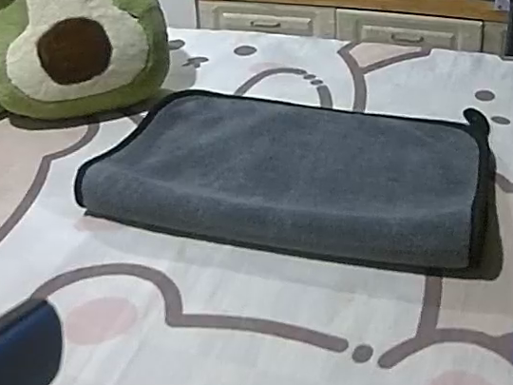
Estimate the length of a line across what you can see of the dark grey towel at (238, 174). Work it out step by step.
Physical size ≈ 30.7 cm
Endpoints: (86, 164), (490, 193)
Size in the image = sqrt((490 - 86)^2 + (193 - 164)^2) = 405 px
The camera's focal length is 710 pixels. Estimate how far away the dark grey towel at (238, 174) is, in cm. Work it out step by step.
Distance from the camera = focal length * physical size / size in the image = 710 * 30.7 / 405 = 53.8 cm
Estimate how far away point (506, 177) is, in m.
0.55
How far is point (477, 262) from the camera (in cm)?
46.7
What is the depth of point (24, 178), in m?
0.58
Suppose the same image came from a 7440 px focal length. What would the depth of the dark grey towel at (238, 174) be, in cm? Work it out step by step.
Distance from the camera = focal length * physical size / size in the image = 7440 * 30.7 / 405 = 564.0 cm
